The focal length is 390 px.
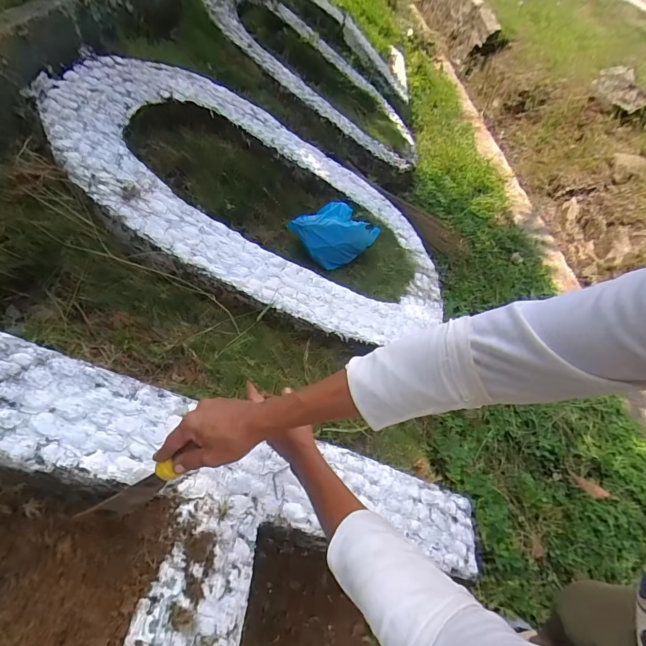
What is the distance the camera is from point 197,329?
2.759ft

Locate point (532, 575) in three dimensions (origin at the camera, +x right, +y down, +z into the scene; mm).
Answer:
(571, 687, 1051)

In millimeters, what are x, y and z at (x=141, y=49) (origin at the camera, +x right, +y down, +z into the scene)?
(-545, -820, 1157)

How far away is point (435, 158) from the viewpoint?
2.321 meters

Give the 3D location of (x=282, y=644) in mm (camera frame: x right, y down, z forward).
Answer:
(-79, 624, 750)

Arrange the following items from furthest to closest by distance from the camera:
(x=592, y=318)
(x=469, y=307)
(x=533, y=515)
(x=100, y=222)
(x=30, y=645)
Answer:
(x=469, y=307) > (x=533, y=515) > (x=100, y=222) > (x=30, y=645) > (x=592, y=318)

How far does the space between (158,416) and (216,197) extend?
0.772m

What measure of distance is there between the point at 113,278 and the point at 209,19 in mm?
1191

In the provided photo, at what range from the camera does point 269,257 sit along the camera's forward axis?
0.954 metres

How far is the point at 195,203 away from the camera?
1114mm

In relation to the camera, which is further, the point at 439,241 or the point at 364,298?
the point at 439,241

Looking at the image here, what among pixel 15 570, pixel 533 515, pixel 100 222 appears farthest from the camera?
pixel 533 515

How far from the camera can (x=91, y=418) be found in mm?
575

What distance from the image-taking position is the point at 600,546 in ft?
3.677

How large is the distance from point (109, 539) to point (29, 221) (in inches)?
22.75

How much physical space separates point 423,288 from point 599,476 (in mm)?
839

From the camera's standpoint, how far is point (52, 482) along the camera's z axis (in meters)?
0.553

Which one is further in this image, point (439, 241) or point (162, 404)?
point (439, 241)

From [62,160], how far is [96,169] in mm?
61

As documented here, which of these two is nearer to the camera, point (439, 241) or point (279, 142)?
point (279, 142)

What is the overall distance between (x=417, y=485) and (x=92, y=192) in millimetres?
919

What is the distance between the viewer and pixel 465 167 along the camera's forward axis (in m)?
2.379

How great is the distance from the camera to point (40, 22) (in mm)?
836
